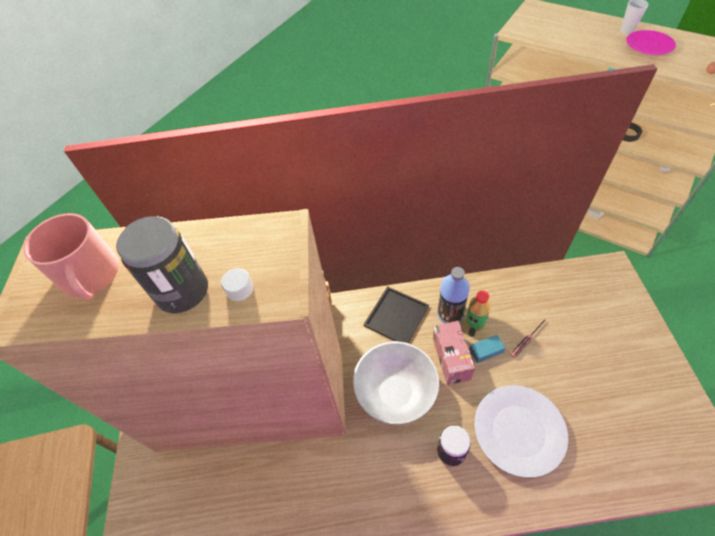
Give the depth of the tray @ (396, 315) relative to the camera. I need it in metres.
~1.256 meters
I need to know if the cylinder @ (237, 284) is closer than 0.5 meters to the camera. Write 1 for yes and 0 for no.
0
The tray @ (396, 315) from the cylinder @ (237, 284), distance (metres)?
~0.680 meters
For the mug @ (79, 264) and the block @ (487, 348), whose distance to the camera is larger?
the block
Which is closer to where the photo was taken from, the spot at pixel (125, 413) or the spot at pixel (518, 369)?
the spot at pixel (125, 413)
Depth reading at the spot at pixel (200, 517) (metres)?
~1.011 meters
Could you estimate how far the spot at pixel (388, 125) is from the camera (metres)?
~1.141 meters
Estimate the depth separation of the spot at pixel (442, 267) relative to the spot at pixel (407, 330). I need it in metres.
~0.447 meters
